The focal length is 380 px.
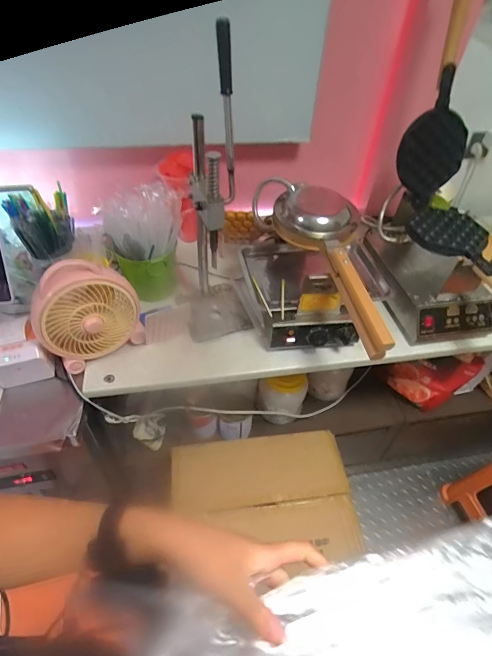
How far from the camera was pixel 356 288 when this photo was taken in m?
0.706

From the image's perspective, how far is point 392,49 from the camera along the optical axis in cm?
100.8

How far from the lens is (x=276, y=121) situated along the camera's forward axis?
104.5 cm

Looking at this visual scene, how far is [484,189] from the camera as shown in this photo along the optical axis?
1353 mm

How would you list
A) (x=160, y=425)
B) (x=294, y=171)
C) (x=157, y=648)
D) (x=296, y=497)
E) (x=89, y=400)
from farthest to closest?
(x=294, y=171), (x=160, y=425), (x=296, y=497), (x=89, y=400), (x=157, y=648)

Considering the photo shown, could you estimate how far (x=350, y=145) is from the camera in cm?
127.1

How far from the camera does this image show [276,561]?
34.8 cm

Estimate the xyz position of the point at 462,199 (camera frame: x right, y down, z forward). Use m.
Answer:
(0.785, -0.464, 1.388)

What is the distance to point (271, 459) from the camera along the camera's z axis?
1042 mm

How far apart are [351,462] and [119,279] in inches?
42.79

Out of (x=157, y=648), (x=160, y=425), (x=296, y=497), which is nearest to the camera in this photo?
(x=157, y=648)

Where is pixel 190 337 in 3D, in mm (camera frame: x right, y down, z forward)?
(-130, 22, 898)

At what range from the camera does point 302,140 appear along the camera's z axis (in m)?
1.192

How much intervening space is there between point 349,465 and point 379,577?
1.196 metres

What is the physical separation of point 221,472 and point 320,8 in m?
1.145

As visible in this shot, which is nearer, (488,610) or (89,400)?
(488,610)

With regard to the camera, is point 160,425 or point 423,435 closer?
point 160,425

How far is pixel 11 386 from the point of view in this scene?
2.725 ft

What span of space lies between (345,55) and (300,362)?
76.8 cm

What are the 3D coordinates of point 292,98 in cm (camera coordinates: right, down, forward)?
(12.2, -60.6, 101.3)

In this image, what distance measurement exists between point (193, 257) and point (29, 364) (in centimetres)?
58.5

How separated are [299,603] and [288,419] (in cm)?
89.1

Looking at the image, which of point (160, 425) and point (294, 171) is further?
point (294, 171)
